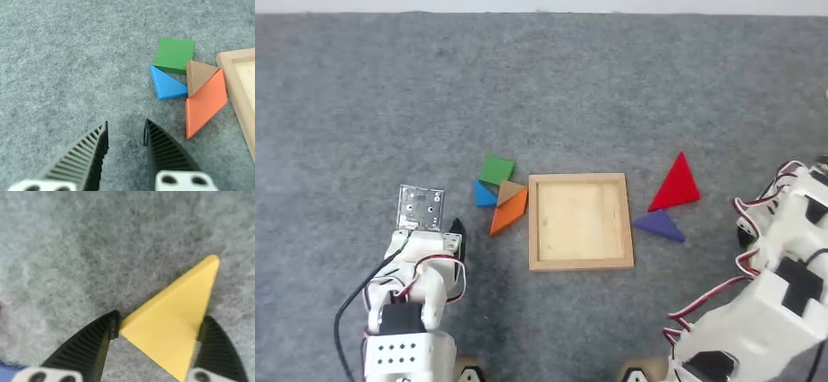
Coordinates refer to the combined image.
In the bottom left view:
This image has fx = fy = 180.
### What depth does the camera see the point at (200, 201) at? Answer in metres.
~0.086 m

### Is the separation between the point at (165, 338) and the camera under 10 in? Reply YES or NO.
YES

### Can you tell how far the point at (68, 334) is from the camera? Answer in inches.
~5.1 in

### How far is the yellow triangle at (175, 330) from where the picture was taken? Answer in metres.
~0.111 m

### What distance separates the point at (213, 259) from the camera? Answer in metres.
~0.096 m

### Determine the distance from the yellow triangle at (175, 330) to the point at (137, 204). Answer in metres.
~0.075 m

